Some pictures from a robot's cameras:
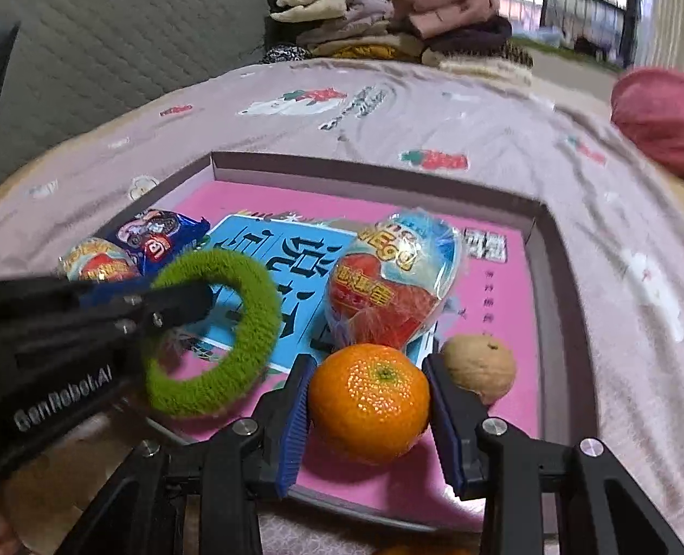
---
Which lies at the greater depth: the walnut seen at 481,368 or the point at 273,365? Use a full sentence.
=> Measured from the camera, the farther of the walnut seen at 481,368 and the point at 273,365 is the point at 273,365.
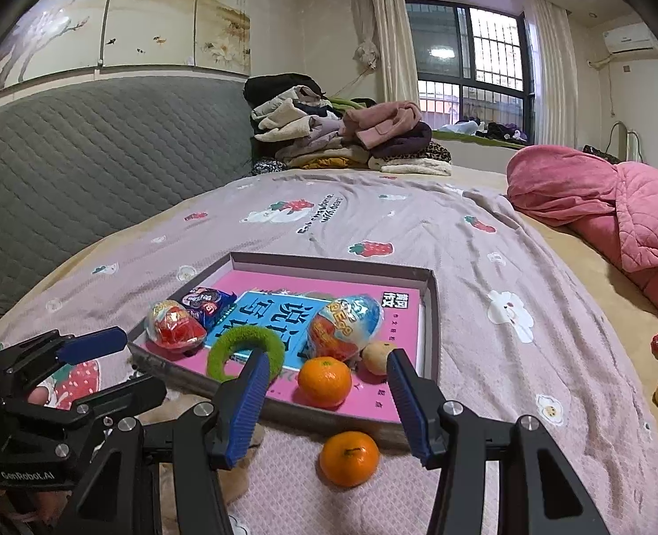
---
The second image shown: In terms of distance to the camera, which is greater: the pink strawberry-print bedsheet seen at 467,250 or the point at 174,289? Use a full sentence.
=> Between the pink strawberry-print bedsheet seen at 467,250 and the point at 174,289, the more distant from the lens is the pink strawberry-print bedsheet seen at 467,250.
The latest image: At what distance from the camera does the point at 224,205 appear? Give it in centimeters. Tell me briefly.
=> The camera depth at the point at 224,205 is 73.5 cm.
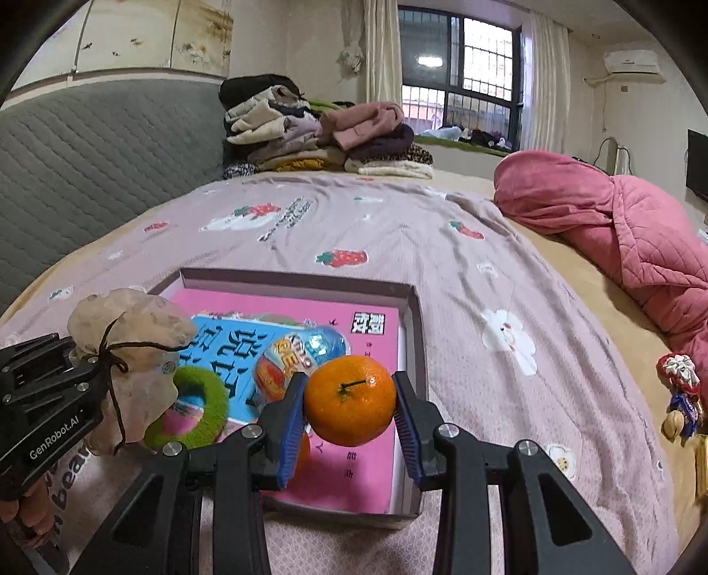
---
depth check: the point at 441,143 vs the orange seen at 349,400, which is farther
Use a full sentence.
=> Comparing the orange seen at 349,400 and the point at 441,143, the more distant object is the point at 441,143.
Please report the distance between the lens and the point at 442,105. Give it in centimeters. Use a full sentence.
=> The distance from the camera to the point at 442,105 is 245.2 cm.
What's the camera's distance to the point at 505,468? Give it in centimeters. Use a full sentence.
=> From the look of it, the point at 505,468 is 6.2 cm from the camera.
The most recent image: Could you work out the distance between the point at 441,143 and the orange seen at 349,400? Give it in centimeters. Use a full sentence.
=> Taking depth into account, the point at 441,143 and the orange seen at 349,400 are 287.3 cm apart.
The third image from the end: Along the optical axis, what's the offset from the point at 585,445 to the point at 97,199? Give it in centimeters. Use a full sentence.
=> The point at 97,199 sits deeper in the scene than the point at 585,445, by 21.2 cm.
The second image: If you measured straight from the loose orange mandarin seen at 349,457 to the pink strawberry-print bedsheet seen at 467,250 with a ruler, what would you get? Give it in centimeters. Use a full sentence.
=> The loose orange mandarin seen at 349,457 and the pink strawberry-print bedsheet seen at 467,250 sit about 40.5 cm from each other.
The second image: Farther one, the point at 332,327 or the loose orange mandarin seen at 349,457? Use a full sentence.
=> Between the point at 332,327 and the loose orange mandarin seen at 349,457, the greater distance from the camera belongs to the point at 332,327.
